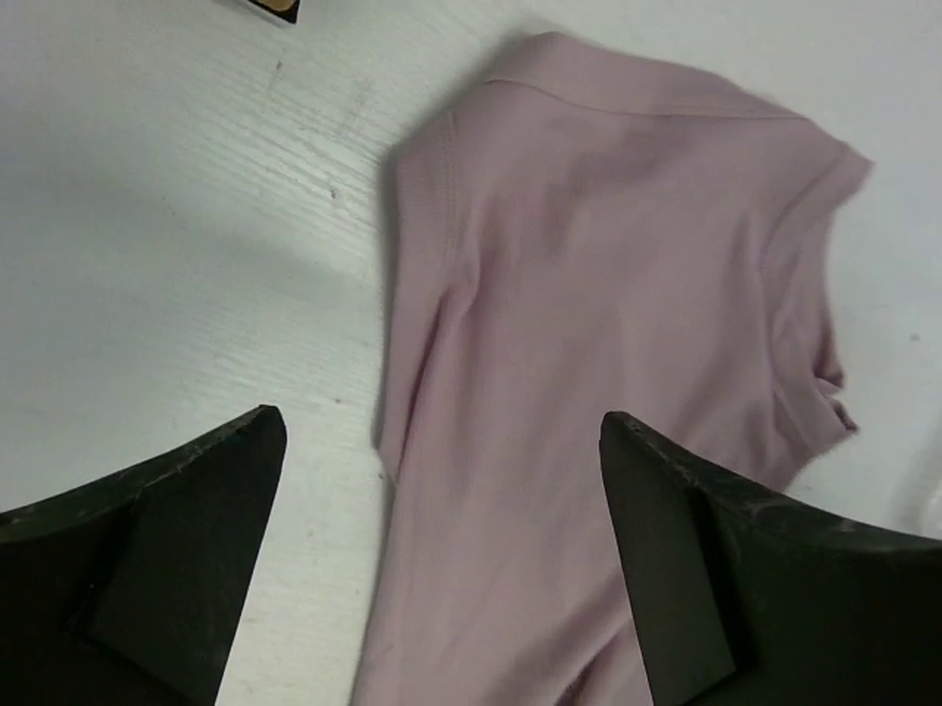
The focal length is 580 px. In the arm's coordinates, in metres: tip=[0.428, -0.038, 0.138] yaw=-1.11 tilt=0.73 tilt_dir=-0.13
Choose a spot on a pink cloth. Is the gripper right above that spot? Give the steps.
Pink cloth: pixel (615, 216)
Where the gripper would land: (328, 326)
Offset right in the picture ≈ 0.147 m
Offset up in the picture ≈ 0.043 m
Picture right, in the arm's axes = (cos(yaw), sin(yaw)) = (cos(-1.11), sin(-1.11)) = (0.445, -0.896)
Picture up, in the arm's axes = (-sin(yaw), cos(yaw)) = (0.896, 0.445)
Move = offset right × picture right + offset up × picture up = 0.147 × (0.445, -0.896) + 0.043 × (0.896, 0.445) = (0.104, -0.113) m
Target = tip + move = (0.428, -0.038) + (0.104, -0.113) = (0.532, -0.151) m
Length of the move = √(0.104² + (-0.113)²) = 0.154 m
Lined up (within 0.02 m)? 0.154 ≥ 0.02, so no
